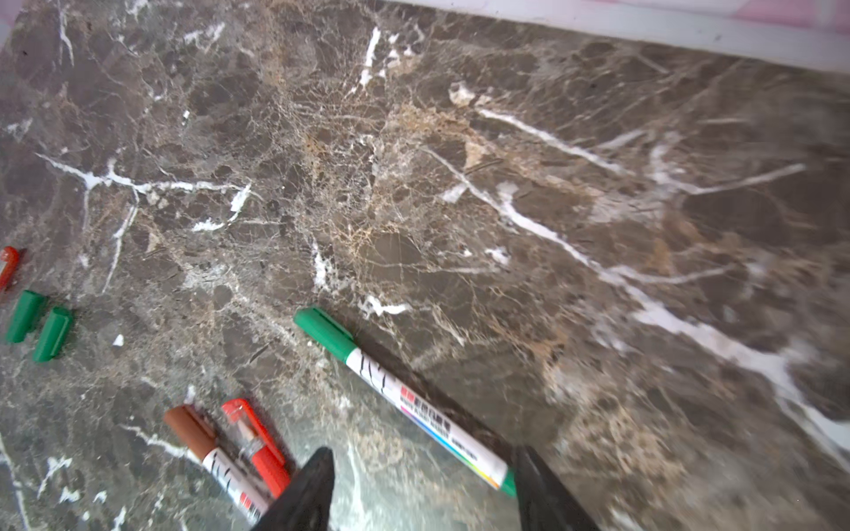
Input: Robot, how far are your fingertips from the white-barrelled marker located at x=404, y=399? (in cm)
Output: 5.9
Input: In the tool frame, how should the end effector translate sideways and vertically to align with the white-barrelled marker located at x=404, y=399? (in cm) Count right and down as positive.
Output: -0.7, 3.7
